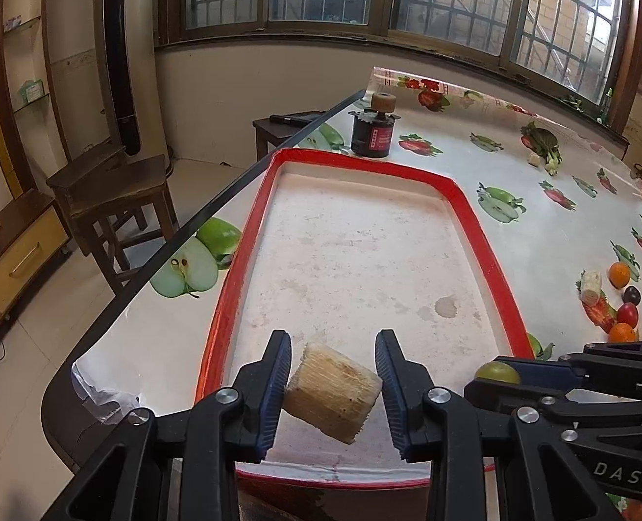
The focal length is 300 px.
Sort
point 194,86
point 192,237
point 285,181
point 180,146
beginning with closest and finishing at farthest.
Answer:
point 192,237
point 285,181
point 194,86
point 180,146

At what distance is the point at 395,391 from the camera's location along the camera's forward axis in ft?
0.271

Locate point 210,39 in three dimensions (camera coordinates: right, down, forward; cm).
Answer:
(-64.2, -125.7, 130.3)

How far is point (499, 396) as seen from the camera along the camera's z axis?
0.113 m

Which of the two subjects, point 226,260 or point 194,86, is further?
point 194,86

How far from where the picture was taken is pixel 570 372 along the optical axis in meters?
0.108

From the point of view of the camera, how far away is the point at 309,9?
48.51 inches

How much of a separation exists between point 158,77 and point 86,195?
1.218 m

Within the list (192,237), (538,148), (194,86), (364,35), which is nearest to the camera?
(192,237)

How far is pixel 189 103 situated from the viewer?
1.612 meters

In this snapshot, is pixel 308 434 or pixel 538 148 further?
pixel 538 148

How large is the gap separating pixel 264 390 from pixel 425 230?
0.252 metres

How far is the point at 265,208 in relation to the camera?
27.9 cm

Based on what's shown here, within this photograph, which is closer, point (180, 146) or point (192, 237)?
point (192, 237)

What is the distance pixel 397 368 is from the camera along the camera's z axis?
9.1 centimetres

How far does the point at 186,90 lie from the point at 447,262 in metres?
1.934

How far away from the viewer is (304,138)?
15.17 inches

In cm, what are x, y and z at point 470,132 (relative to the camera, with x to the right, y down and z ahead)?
(32.2, -27.9, 55.7)

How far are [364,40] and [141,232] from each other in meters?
1.436

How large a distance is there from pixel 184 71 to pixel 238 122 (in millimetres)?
523

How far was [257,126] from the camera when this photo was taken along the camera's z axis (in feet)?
3.983

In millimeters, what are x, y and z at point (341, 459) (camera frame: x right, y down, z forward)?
(10, 110, 141)

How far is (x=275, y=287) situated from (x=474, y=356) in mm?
156
